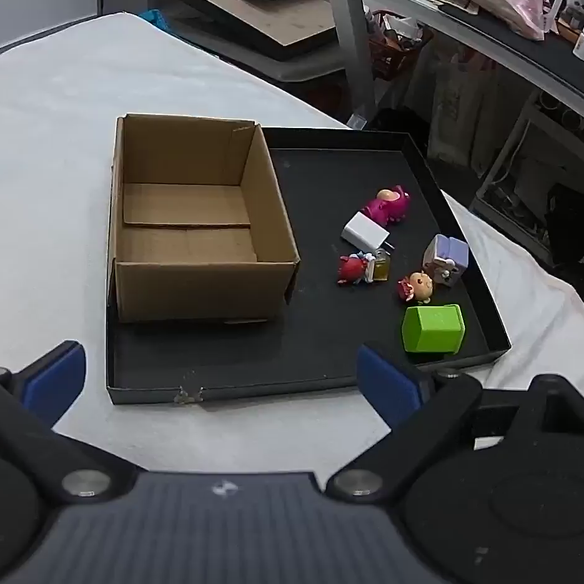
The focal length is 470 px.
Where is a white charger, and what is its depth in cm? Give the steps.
Position in the image: (361, 229)
Edges: (348, 222), (381, 246)
Span in pixels = sqrt((381 - 348)^2 + (246 - 222)^2) = 41 px
Actual span: about 4.5 cm
Distance from the camera = focal length * actual span / span in pixels = 470 * 4.5 / 41 = 51.6 cm
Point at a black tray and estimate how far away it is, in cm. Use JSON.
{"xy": [330, 173], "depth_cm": 57.4}
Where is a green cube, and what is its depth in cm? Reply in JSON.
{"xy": [434, 328], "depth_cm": 38.9}
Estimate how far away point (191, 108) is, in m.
0.653
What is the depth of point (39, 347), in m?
0.385
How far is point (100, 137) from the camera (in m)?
0.592
